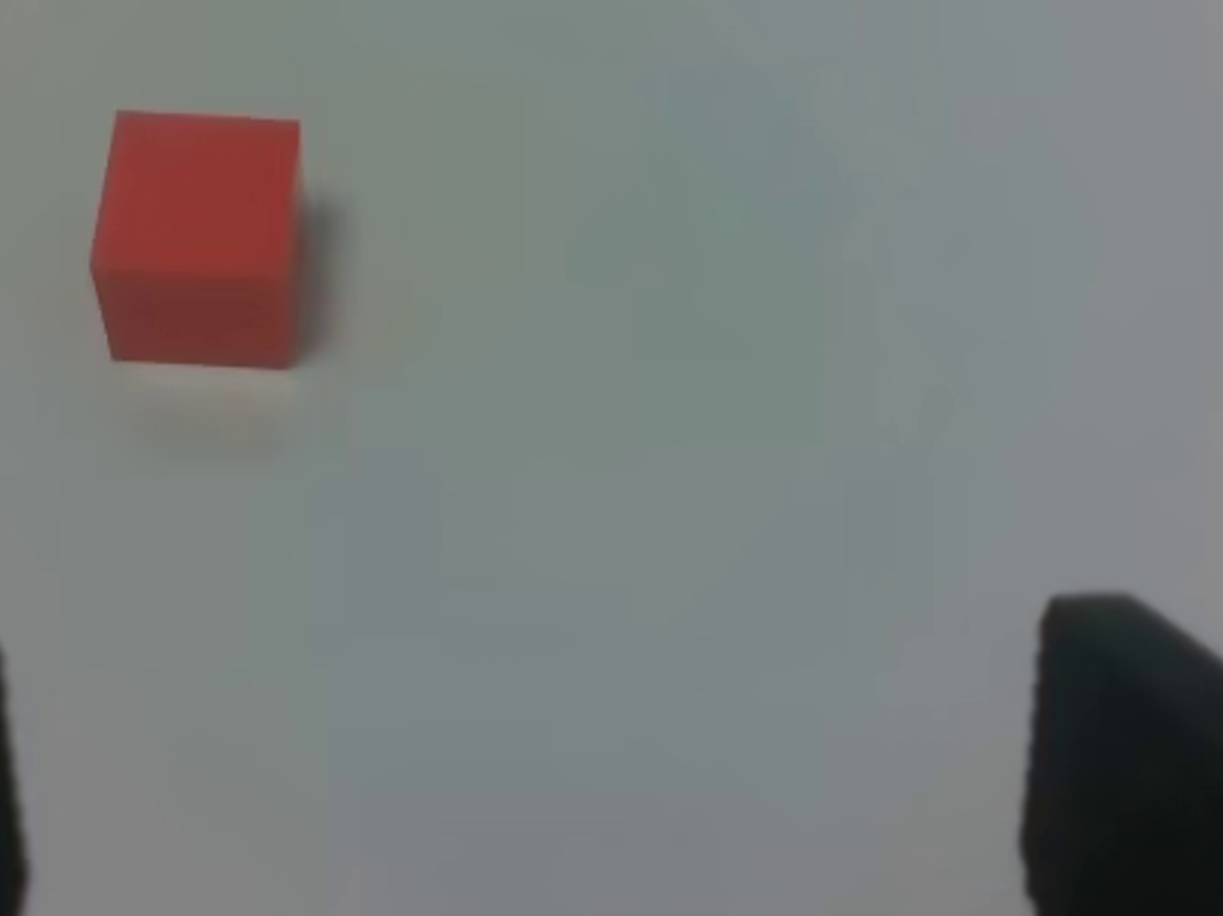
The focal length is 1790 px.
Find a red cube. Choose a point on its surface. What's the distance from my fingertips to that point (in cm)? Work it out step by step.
Where the fingertips would meet: at (505, 711), depth ~ 12.0 cm
Red cube: at (198, 243), depth ~ 37.6 cm
Ahead = object depth - fingertip depth = 37.6 - 12.0 = 25.6 cm
Right of the fingertips ~ -5.4 cm
Down from the fingertips ~ -3.2 cm
Total distance = sqrt(ahead**2 + right**2 + down**2) = sqrt(25.6**2 + (-5.4)**2 + (-3.2)**2) = 26.4 cm
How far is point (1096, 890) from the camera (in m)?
0.108
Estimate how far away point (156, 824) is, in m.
0.340
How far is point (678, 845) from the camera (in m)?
0.339
